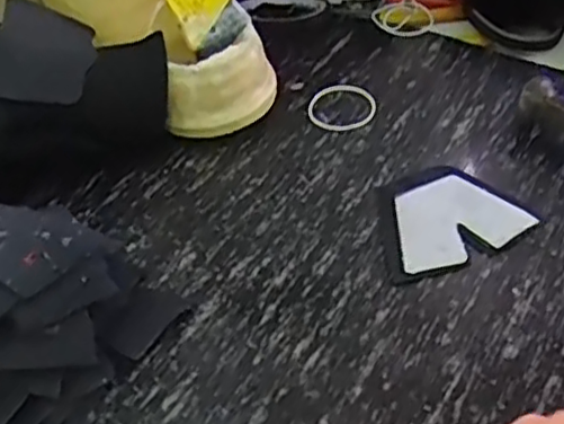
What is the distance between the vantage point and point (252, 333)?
1.238 feet

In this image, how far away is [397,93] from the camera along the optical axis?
0.498m

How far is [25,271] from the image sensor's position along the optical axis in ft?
1.103

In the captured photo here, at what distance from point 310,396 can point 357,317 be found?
0.167 ft

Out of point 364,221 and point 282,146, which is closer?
point 364,221

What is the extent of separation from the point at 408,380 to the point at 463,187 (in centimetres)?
13.3

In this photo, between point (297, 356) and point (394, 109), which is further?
point (394, 109)

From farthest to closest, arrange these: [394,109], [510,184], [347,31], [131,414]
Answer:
[347,31]
[394,109]
[510,184]
[131,414]

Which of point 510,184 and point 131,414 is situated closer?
point 131,414

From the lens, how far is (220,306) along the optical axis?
389 millimetres

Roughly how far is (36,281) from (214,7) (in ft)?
0.706

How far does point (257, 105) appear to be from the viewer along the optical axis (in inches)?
18.57

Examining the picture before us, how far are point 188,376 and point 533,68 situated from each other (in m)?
0.324

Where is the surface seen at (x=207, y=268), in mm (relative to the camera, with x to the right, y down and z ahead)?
(-40, 31, 407)

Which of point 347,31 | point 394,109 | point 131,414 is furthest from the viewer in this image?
point 347,31

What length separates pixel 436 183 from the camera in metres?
0.437

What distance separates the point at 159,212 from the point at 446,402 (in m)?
0.198

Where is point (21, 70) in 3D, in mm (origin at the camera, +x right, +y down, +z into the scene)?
(-145, -79, 423)

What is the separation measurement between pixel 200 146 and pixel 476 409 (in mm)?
236

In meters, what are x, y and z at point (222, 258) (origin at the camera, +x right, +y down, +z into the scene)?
(-0.033, 0.026, 0.411)

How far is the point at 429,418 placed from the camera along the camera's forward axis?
33.8cm

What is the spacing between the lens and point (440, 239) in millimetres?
407

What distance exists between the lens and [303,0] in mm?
599
